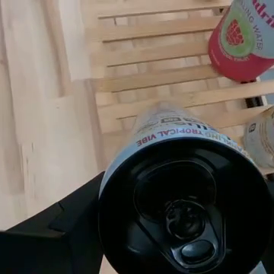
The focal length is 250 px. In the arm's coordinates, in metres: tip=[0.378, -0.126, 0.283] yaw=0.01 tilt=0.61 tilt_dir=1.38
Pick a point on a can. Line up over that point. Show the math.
Can: pixel (182, 194)
Where the gripper would land: (179, 180)
Error right in the picture: about -0.006 m
Error up in the picture: about -0.007 m
Picture right, in the arm's axes = (cos(yaw), sin(yaw)) = (cos(0.01), sin(0.01)) = (1.000, 0.010)
Picture up, in the arm's axes = (-sin(yaw), cos(yaw)) = (-0.010, 1.000)
Move = error right * picture right + error up * picture up = -0.006 * (1.000, 0.010) + (-0.007) * (-0.010, 1.000) = (-0.006, -0.007) m
Target = tip + move = (0.378, -0.126) + (-0.006, -0.007) = (0.372, -0.133) m
Distance to move = sqrt((-0.006)^2 + (-0.007)^2) = 0.009 m
Already lined up (within 0.02 m)? 0.009 < 0.02, so yes
